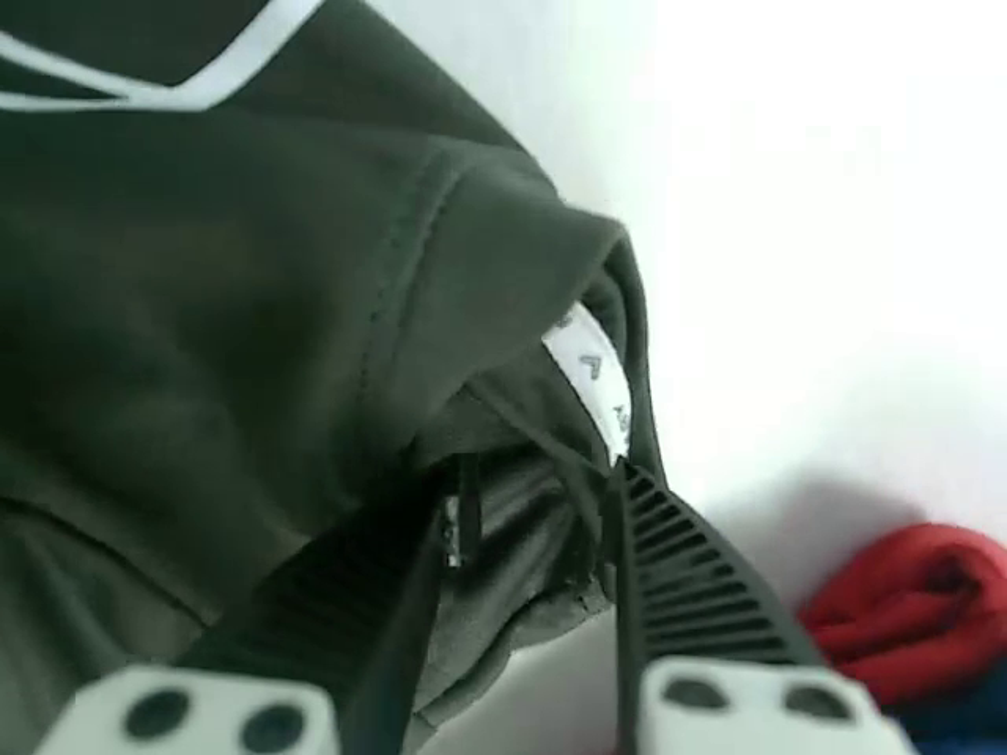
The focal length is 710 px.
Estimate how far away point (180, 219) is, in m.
0.122
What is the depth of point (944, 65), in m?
0.121
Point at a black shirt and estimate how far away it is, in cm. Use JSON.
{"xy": [236, 285], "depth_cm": 12.7}
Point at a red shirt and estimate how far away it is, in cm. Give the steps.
Position in the image: (907, 612)
Opposite edges: (874, 543), (969, 679)
Size in pixels = sqrt((969 - 874)**2 + (679 - 543)**2) = 166 px
True size ~ 3.2 cm
Depth = focal length * true size / size in pixels = 710 * 3.2 / 166 = 13.7 cm
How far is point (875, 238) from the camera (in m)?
0.130
